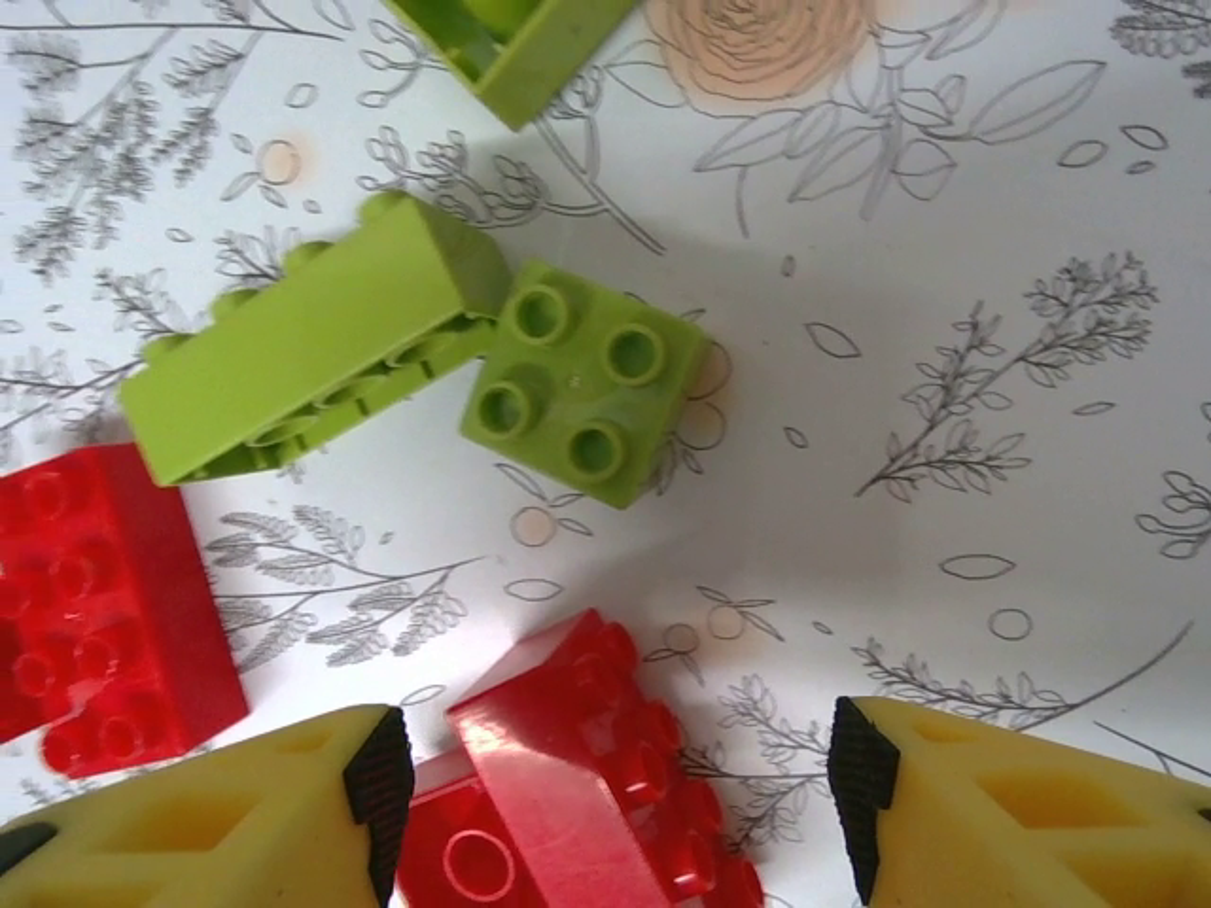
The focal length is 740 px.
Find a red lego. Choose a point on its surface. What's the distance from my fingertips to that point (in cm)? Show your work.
Where the fingertips would meet: at (620, 734), depth ≈ 9.3 cm
Red lego: at (116, 653), depth ≈ 14.0 cm
Forward = object depth − fingertip depth = 14.0 − 9.3 = 4.7 cm
Right of the fingertips ≈ -9.6 cm
Down from the fingertips ≈ 0.3 cm
Straight-line distance = √(forward² + right² + down²) = √(4.7² + (-9.6)² + 0.3²) = 10.7 cm
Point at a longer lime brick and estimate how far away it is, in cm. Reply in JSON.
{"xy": [375, 313], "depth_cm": 11.2}
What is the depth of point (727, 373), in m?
0.13
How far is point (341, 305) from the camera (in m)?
0.11
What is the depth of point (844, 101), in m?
0.12
